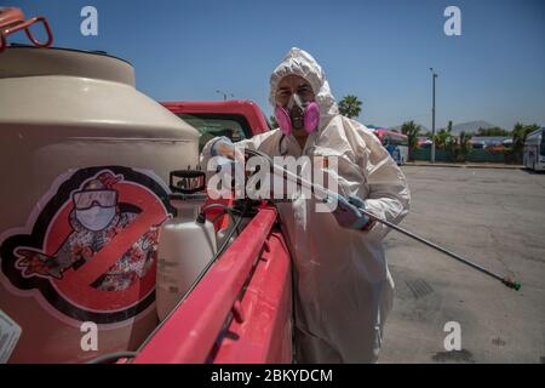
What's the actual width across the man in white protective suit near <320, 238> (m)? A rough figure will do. Roughly 0.5m
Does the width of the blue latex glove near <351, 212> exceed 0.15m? No
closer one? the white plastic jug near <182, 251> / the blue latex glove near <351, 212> The white plastic jug
